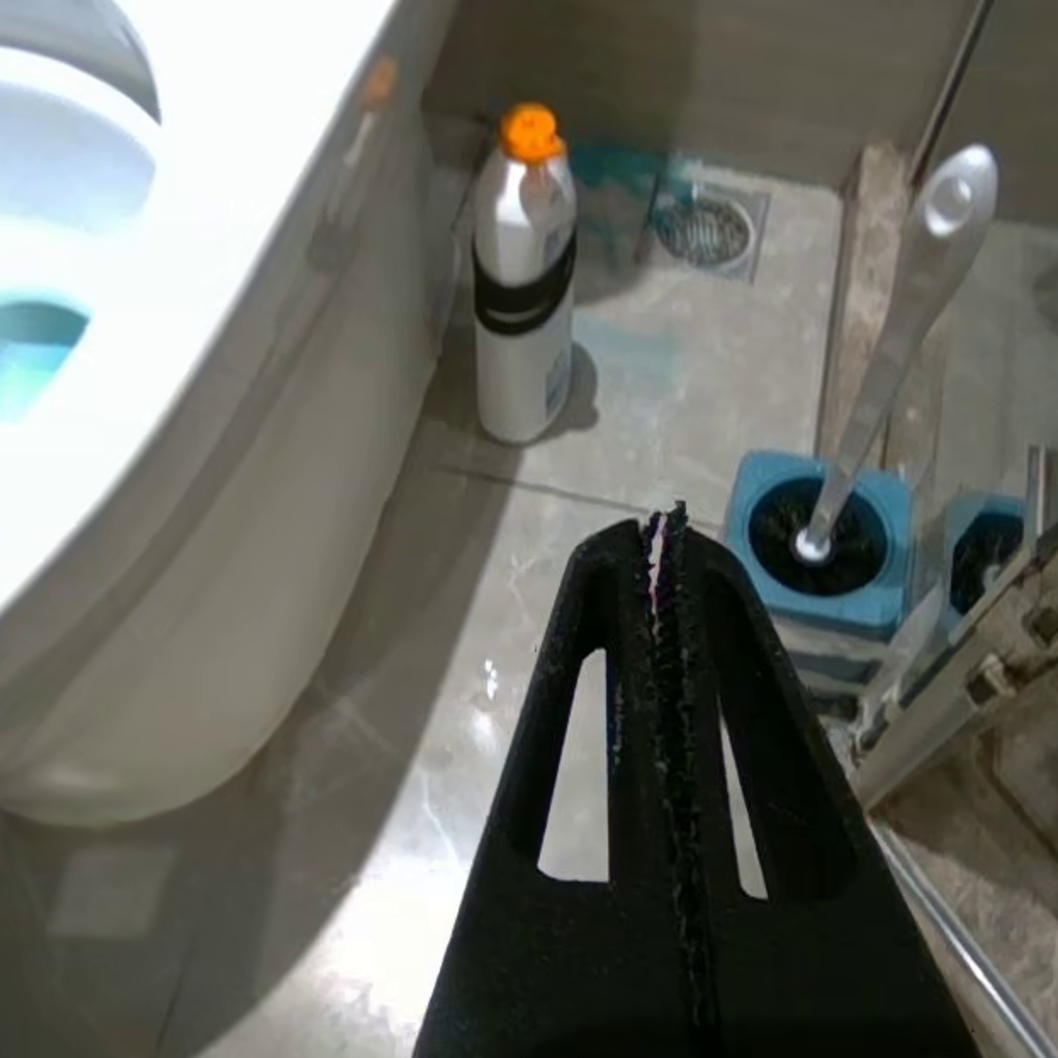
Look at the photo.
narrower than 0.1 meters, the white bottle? Yes
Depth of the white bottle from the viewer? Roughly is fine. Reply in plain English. Along the camera's viewing axis, the white bottle is 0.62 meters out.
